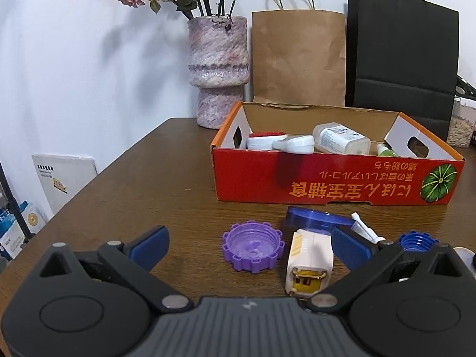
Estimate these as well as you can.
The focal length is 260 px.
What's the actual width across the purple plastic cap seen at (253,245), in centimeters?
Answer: roughly 5.2 centimeters
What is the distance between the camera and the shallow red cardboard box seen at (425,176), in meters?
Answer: roughly 0.257 meters
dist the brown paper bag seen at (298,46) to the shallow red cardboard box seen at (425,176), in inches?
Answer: roughly 14.3 inches
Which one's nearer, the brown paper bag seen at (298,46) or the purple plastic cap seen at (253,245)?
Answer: the purple plastic cap
